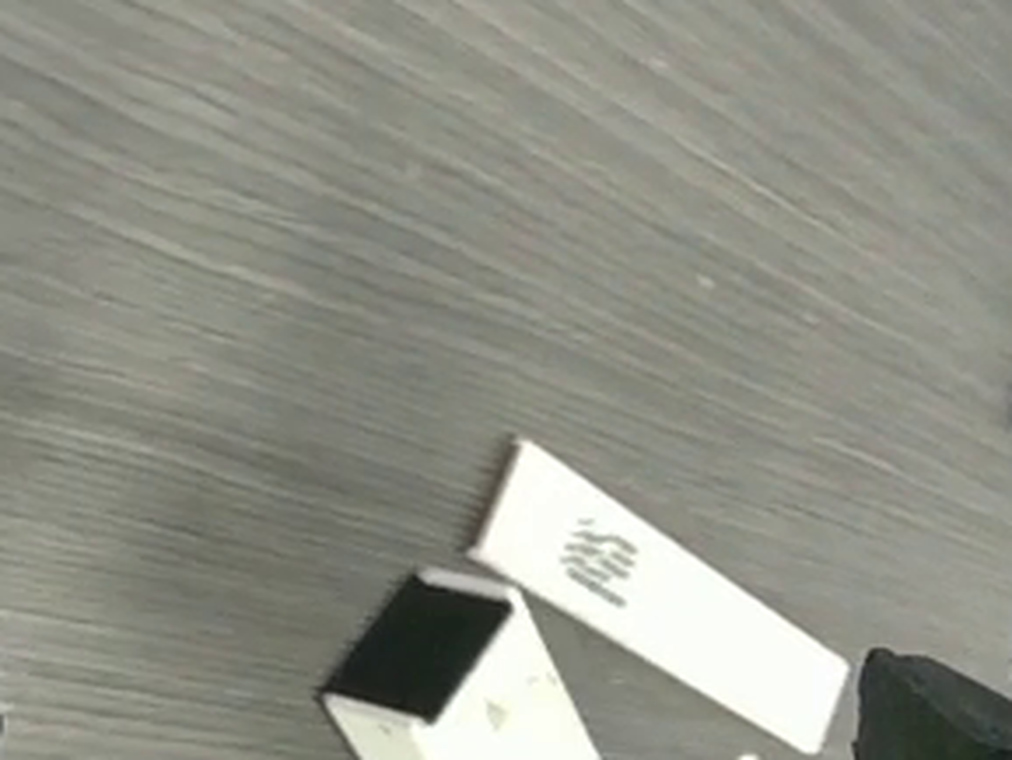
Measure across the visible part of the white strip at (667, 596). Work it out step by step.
Actual size ~ 3.0 cm
Endpoints: (632, 654), (693, 556)
Size in pixels = sqrt((693 - 632)**2 + (654 - 556)**2) = 115 px
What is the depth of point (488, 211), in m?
0.319
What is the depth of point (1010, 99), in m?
0.452
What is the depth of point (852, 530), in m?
0.427
